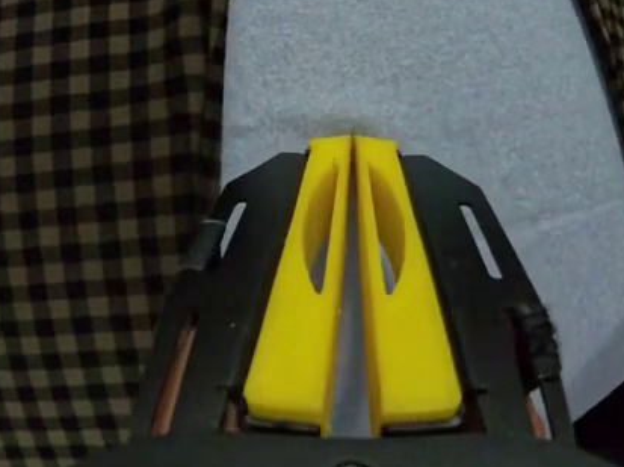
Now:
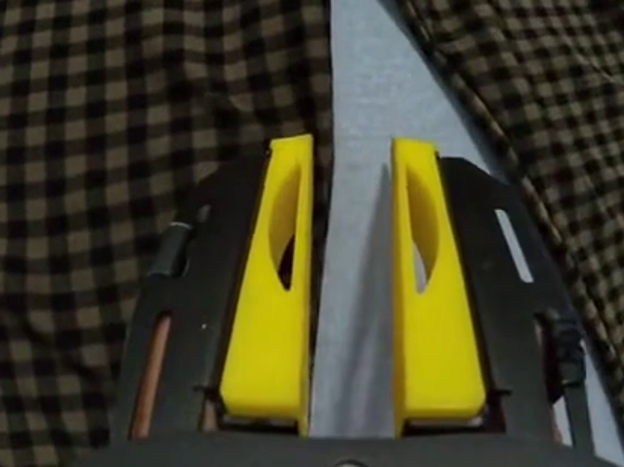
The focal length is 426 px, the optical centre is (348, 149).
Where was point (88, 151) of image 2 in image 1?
out of view
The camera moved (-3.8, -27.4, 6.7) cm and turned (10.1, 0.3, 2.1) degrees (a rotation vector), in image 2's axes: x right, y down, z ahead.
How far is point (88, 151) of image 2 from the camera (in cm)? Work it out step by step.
Same point in image 1: out of view, so can't triangulate
Depth ≈ 15.6 cm
